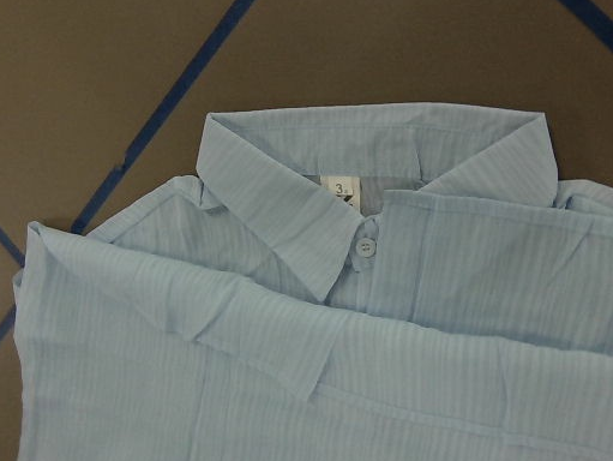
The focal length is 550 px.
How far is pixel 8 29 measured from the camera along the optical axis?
0.410 m

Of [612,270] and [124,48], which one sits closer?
[612,270]

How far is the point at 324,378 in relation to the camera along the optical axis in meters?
0.332

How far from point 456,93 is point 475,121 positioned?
19 mm

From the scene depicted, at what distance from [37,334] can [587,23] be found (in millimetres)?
423

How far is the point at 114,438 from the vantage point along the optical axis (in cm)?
41.8

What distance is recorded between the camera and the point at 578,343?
11.15 inches

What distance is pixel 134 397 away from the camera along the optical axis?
40.2 cm

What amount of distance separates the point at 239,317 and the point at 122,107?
16.3 centimetres

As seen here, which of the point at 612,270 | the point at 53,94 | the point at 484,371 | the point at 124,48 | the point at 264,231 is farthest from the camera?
the point at 53,94

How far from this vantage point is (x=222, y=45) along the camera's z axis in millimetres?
345

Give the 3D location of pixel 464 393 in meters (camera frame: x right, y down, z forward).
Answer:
(0.086, 0.088, 0.300)

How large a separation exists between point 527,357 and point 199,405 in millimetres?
212

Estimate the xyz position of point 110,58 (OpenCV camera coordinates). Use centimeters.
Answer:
(-13.2, -11.6, 37.8)

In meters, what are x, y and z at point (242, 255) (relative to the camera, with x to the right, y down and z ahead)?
(-0.041, 0.016, 0.360)

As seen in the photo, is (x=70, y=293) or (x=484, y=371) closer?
(x=484, y=371)

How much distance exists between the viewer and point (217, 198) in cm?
35.8

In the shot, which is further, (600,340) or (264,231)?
(264,231)

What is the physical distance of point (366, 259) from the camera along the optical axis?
1.059 feet

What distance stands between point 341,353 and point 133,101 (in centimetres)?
21.5

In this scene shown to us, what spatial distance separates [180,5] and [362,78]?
12.9 cm

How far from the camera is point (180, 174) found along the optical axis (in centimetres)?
37.0

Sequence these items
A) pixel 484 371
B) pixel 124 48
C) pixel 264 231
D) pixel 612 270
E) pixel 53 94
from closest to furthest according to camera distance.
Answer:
pixel 612 270
pixel 484 371
pixel 264 231
pixel 124 48
pixel 53 94
